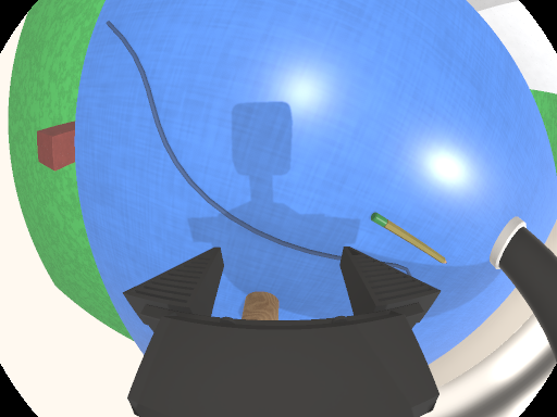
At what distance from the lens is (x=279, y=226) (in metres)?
0.156

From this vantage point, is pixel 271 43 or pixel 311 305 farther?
pixel 311 305

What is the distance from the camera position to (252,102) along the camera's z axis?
0.377 ft

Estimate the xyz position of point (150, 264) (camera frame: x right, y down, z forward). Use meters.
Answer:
(-0.145, 0.063, 0.186)

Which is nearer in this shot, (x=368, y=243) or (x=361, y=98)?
(x=361, y=98)

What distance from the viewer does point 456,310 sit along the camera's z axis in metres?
0.236

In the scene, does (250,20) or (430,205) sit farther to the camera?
(430,205)

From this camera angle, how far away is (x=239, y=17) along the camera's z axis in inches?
3.38

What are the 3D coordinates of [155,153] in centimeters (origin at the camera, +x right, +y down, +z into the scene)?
(-9.7, -4.3, 13.1)

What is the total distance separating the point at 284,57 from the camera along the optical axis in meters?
0.100

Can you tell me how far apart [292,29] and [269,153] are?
0.291 ft

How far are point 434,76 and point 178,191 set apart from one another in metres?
0.223

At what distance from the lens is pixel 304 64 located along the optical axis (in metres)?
0.102

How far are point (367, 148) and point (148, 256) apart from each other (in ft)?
0.764

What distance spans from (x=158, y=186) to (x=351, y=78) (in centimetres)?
16.7

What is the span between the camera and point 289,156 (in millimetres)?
131

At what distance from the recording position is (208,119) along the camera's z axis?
0.120 meters

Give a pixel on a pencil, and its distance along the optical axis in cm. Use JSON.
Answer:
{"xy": [406, 236], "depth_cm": 14.9}
